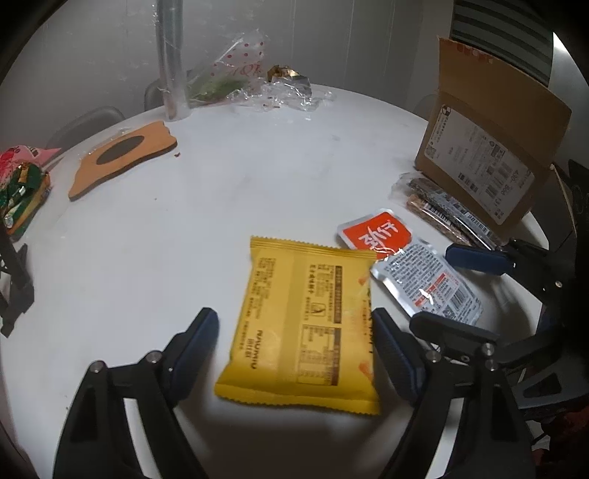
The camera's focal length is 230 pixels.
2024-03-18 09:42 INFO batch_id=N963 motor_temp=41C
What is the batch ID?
The batch ID is N963.

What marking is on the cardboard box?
It has a white label with printed text and barcodes.

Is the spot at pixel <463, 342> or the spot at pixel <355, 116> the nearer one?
the spot at pixel <463, 342>

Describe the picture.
A black robotic gripper is positioned around a yellow packet on a white table, with other packages, a cardboard box and a flat brown piece with a dark oval around it.

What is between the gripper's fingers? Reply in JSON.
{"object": "yellow packet"}

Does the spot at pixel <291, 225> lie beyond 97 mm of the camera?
yes

